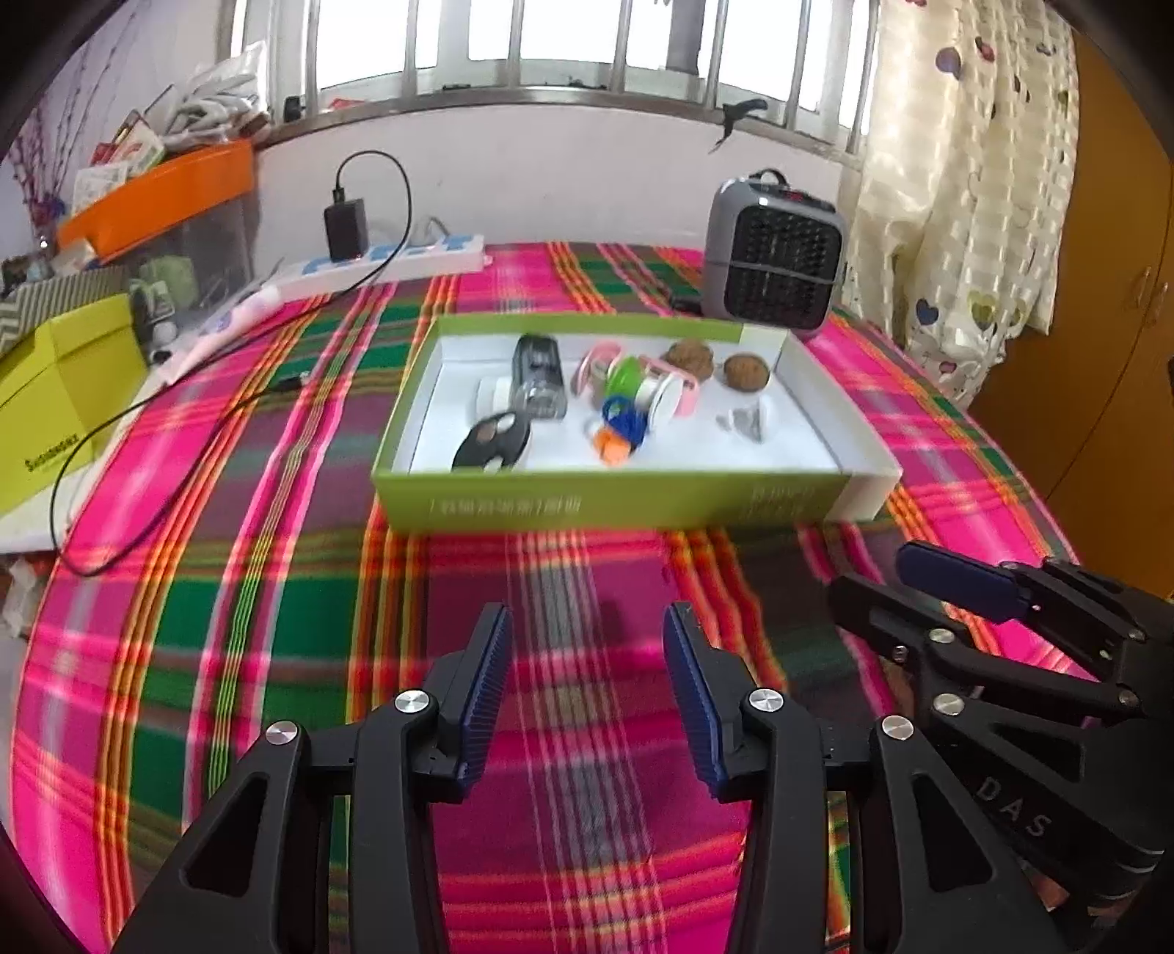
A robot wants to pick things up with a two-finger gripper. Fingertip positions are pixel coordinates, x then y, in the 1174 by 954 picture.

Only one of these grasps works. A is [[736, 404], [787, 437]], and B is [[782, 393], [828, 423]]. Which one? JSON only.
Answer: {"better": "A", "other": "misses"}

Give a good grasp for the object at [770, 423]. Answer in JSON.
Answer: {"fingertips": [[731, 410], [790, 434]]}

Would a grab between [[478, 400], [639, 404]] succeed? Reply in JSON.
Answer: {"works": false, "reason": "blocked"}

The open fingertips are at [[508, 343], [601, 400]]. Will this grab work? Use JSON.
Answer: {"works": false, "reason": "blocked"}

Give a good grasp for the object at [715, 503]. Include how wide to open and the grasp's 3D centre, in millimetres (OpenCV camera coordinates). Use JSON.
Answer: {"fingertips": [[495, 379], [643, 380]], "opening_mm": 88, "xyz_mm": [-10, -70, 258]}

